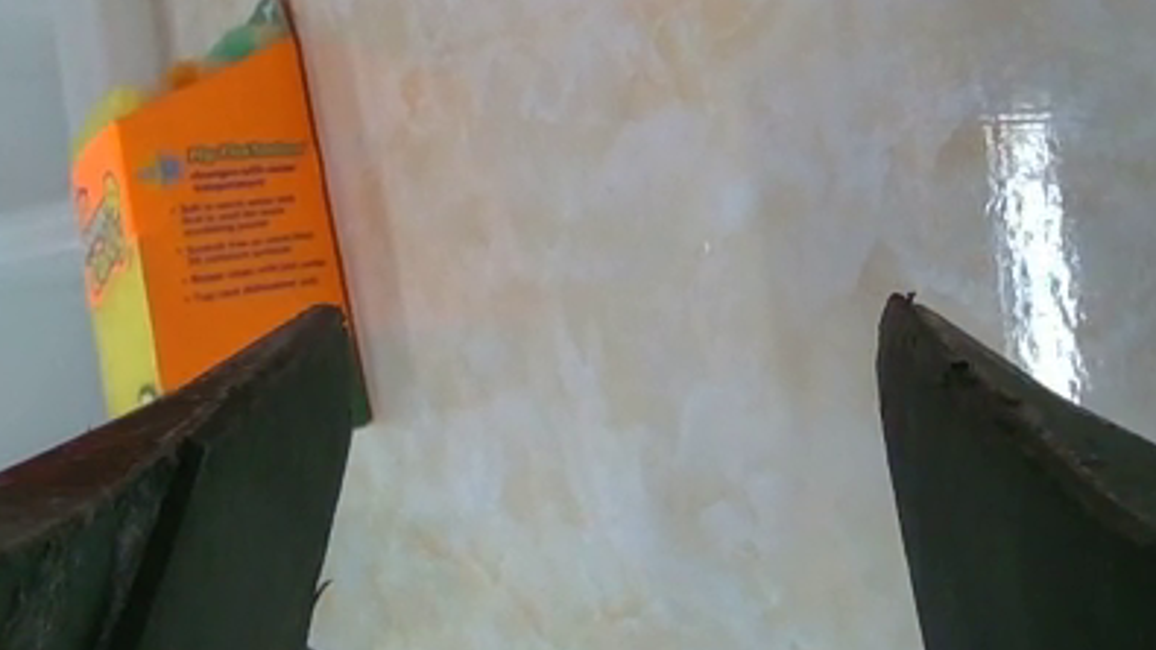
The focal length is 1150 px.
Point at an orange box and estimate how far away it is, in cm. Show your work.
Position in the image: (200, 197)
Edges: (85, 248), (326, 200)
Span in the image = sqrt((326 - 85)^2 + (248 - 200)^2) = 246 px
Actual span: about 8.4 cm
Distance from the camera = focal length * actual span / span in the image = 1150 * 8.4 / 246 = 39.3 cm
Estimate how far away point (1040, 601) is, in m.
0.09
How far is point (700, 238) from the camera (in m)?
0.25
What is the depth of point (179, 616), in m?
0.09
